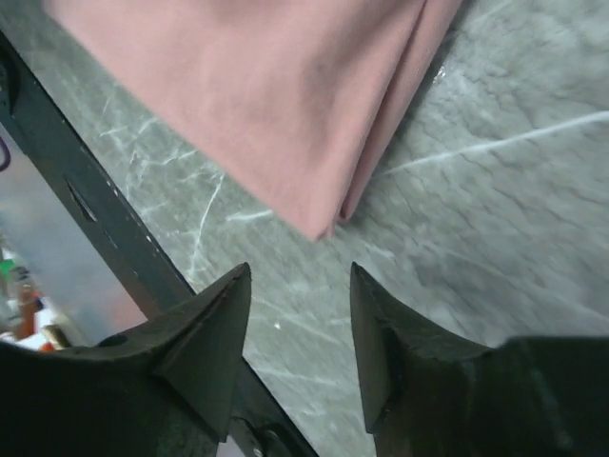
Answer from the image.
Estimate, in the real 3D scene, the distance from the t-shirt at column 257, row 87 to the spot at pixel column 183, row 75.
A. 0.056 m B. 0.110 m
A
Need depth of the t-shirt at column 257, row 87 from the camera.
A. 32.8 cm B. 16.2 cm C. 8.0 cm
B
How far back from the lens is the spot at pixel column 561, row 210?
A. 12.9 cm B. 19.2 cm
A
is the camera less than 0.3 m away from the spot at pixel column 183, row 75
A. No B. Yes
B
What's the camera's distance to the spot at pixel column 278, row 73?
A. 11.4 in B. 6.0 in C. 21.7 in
B
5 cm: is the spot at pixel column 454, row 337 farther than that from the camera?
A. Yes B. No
A
